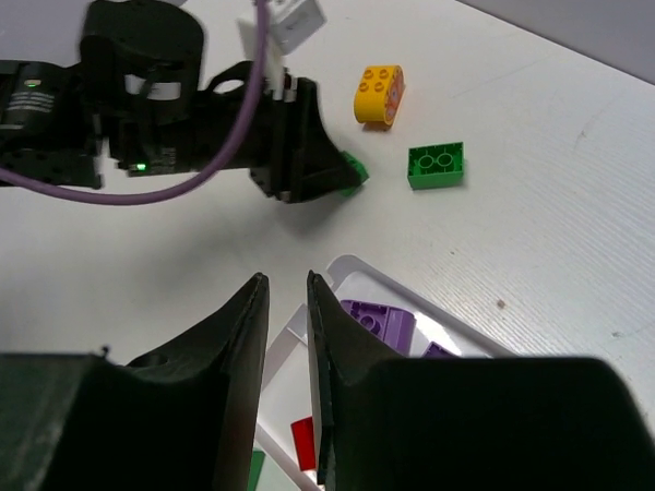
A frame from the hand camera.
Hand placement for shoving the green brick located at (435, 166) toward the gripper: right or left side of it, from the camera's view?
Right
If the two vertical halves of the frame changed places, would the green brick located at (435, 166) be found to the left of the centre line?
Yes
